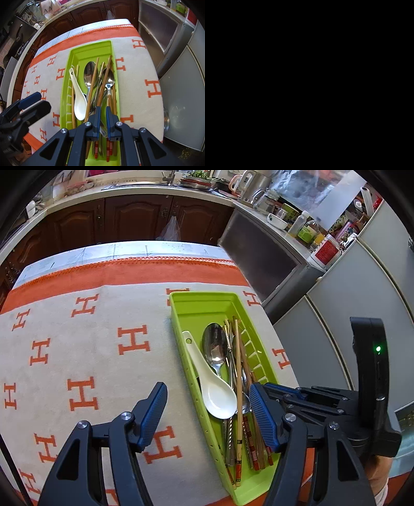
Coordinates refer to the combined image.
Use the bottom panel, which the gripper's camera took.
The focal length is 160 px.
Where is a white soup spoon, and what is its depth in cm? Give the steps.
Pixel: (215, 392)
Edges: (185, 330), (229, 418)
Apparent span = √((229 − 185)² + (418 − 330)²) = 98 px
Real span ≈ 12.6 cm
Distance = focal length × real span ÷ apparent span = 160 × 12.6 ÷ 98 = 20.6 cm
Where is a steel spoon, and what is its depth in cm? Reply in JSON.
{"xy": [215, 343], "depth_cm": 22.3}
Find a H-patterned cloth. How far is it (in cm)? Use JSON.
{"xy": [103, 356], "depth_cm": 18.7}
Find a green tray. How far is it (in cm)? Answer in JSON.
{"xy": [202, 294], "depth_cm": 23.8}
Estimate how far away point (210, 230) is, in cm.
83.4
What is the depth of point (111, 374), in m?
0.18
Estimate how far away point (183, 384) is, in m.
0.21
